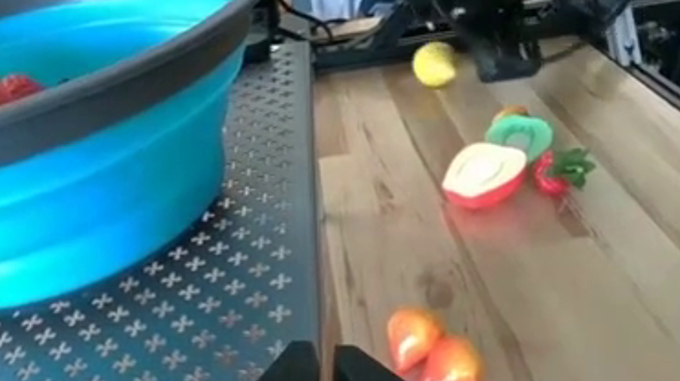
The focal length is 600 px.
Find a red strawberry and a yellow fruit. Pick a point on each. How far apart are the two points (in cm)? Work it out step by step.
Red strawberry: pixel (563, 169), depth ≈ 43.5 cm
Yellow fruit: pixel (433, 63), depth ≈ 63.2 cm
Offset across the image ≈ 15.5 cm
Depth offset = 63.2 - 43.5 = 19.7 cm
Total distance = √(offset across the image² + depth offset²) = √(15.5² + 19.7²) = 25.1 cm
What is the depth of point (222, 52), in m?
0.18
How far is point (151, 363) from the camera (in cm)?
18.0
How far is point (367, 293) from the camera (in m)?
0.40
